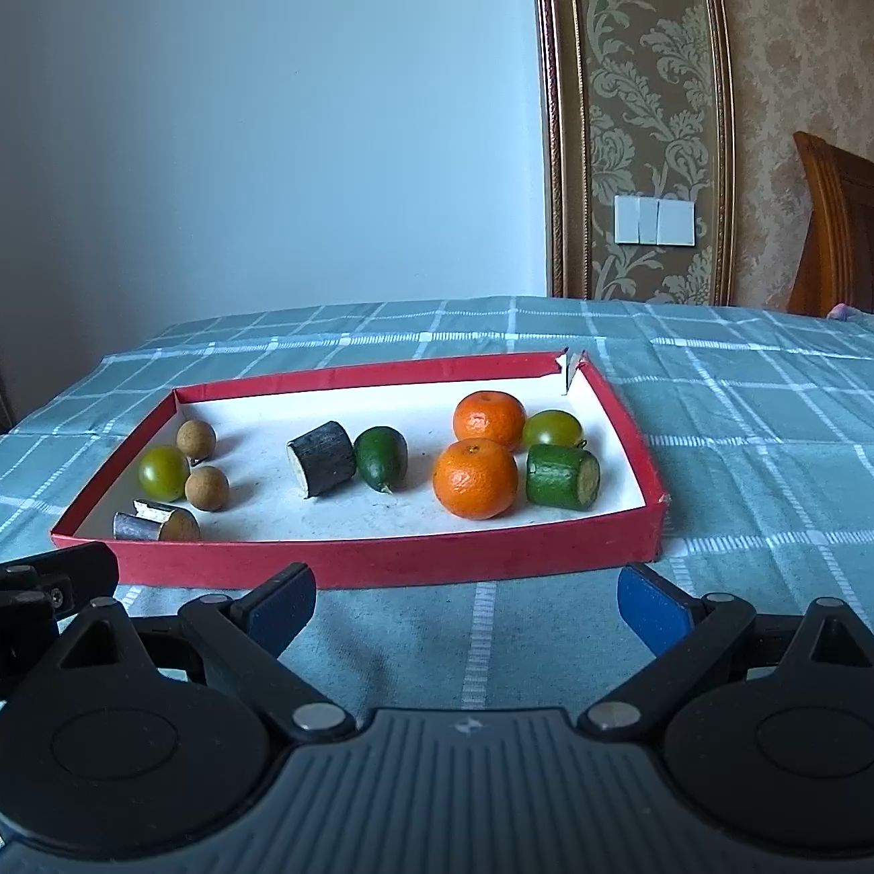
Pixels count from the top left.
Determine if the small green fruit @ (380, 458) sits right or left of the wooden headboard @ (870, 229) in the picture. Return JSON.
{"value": "left"}

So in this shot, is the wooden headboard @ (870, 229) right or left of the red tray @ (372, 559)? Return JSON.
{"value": "right"}

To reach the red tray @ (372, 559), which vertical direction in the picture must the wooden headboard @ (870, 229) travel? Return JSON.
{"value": "down"}

